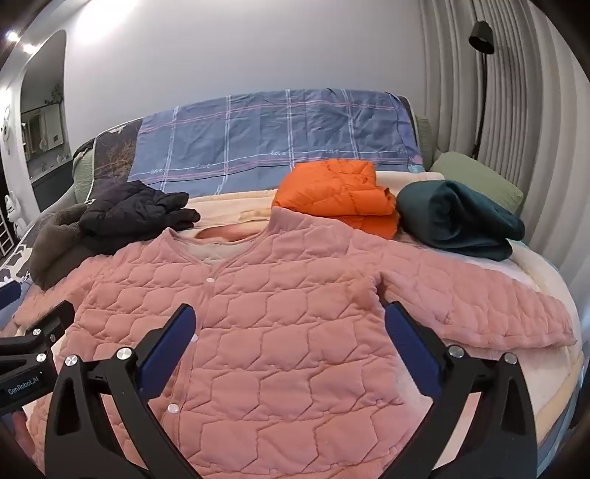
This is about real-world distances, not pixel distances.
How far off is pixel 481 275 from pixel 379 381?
229mm

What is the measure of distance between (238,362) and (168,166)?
3.506 feet

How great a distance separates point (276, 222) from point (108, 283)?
31.7cm

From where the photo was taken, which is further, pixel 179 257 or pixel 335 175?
pixel 335 175

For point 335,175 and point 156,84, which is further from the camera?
point 156,84

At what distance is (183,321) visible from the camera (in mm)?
96

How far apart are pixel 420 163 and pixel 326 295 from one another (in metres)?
1.019

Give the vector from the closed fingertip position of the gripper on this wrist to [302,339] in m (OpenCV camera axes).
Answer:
(0.010, 0.066, 0.100)

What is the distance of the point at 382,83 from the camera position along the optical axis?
1061 mm

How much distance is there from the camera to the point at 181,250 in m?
0.399

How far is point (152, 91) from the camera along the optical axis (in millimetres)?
967

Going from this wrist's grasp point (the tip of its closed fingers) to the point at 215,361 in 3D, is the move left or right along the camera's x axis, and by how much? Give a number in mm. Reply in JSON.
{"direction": "left", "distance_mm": 84}

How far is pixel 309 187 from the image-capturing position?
40.3 centimetres

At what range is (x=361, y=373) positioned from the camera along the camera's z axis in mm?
185

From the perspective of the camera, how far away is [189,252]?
0.394m

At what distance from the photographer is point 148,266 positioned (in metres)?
0.347

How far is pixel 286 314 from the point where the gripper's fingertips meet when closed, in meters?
0.140

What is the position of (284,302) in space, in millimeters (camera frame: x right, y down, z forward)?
(-10, 73, 276)

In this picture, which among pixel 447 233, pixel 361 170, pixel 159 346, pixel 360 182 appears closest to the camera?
pixel 159 346

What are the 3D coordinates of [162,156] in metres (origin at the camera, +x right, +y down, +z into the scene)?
(-0.663, -0.442, 0.977)

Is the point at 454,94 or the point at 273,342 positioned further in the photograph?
the point at 454,94

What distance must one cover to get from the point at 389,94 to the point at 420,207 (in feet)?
3.401

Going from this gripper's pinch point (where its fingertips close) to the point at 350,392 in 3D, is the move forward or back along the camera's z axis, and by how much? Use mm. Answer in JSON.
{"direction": "forward", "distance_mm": 42}

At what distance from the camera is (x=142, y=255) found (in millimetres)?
366

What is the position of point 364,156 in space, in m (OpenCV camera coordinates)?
(0.339, -0.410, 0.988)

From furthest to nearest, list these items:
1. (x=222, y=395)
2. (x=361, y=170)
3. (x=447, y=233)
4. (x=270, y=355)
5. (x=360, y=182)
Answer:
(x=361, y=170), (x=360, y=182), (x=447, y=233), (x=270, y=355), (x=222, y=395)

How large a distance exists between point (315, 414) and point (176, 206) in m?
0.537
